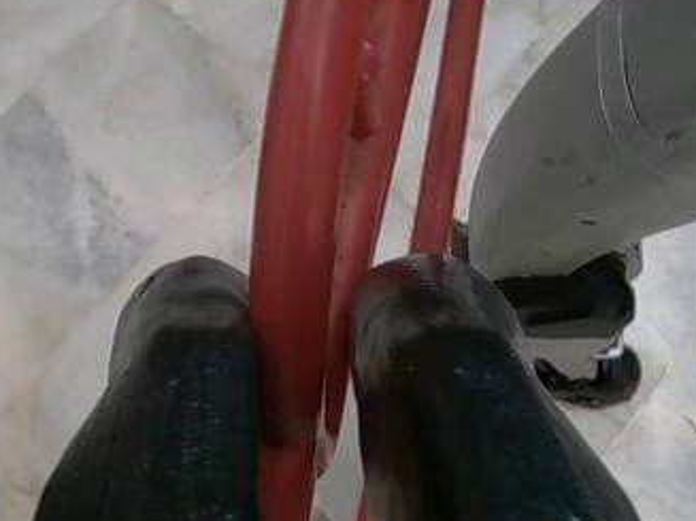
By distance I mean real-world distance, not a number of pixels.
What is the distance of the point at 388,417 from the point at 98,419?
24mm

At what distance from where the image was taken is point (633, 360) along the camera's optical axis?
2.725ft

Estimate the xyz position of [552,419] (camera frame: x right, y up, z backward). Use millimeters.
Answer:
(16, -12, -70)

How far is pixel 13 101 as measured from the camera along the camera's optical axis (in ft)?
3.087

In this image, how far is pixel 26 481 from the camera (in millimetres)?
822

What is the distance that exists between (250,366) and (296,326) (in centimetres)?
1.1

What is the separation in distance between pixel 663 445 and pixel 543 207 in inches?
20.86

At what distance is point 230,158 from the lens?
2.996 feet

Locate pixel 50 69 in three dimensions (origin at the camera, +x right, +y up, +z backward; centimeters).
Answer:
(-33.8, 21.9, -95.1)

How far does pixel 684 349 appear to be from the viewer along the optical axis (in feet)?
2.778

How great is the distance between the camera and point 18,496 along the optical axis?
81.9cm

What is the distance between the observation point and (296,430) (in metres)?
0.088

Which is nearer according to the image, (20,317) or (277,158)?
(277,158)

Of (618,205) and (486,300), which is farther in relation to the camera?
(618,205)

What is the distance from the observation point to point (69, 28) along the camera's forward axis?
38.00 inches

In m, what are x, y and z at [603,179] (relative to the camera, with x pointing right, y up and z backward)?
(0.092, 0.030, -0.327)

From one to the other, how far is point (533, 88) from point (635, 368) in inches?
20.94

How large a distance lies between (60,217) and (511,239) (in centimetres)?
62.0

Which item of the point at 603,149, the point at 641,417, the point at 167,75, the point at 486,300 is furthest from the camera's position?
the point at 167,75

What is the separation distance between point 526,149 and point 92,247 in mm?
627

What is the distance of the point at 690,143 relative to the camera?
0.950 ft

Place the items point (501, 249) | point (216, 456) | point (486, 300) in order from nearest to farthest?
point (216, 456) < point (486, 300) < point (501, 249)

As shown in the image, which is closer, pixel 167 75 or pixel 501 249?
pixel 501 249
